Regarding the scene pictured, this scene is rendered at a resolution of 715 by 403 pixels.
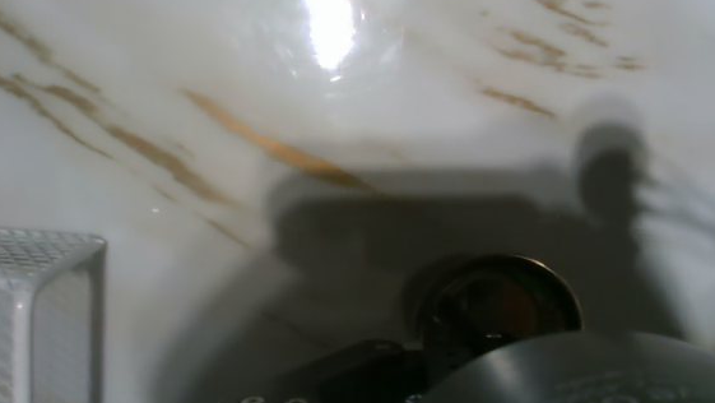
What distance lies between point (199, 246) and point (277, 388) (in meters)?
0.100

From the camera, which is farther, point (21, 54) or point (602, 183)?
point (602, 183)

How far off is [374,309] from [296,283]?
1.20 inches

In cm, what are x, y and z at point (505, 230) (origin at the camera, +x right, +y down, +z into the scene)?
(5.4, 1.1, 21.3)

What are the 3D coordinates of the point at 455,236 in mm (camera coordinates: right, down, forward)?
(36, 13, 212)

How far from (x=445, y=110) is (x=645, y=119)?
7.3cm

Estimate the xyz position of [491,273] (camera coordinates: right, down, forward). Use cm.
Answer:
(4.9, 2.6, 21.1)

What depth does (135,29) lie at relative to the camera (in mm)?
194

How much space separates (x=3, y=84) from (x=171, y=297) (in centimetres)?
9.2

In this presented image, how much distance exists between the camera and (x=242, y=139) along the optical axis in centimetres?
20.2

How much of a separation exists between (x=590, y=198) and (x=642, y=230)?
0.024m

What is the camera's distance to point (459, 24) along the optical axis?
20.1 cm

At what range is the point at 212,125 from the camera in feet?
0.657

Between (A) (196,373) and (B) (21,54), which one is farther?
(A) (196,373)

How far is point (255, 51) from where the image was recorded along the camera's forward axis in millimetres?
197

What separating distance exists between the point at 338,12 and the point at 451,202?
0.078m

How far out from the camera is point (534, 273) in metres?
0.212

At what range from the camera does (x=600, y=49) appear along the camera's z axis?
0.206 meters

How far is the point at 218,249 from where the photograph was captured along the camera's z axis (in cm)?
20.7

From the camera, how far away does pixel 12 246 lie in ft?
0.606

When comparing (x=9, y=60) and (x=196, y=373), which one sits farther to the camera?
(x=196, y=373)
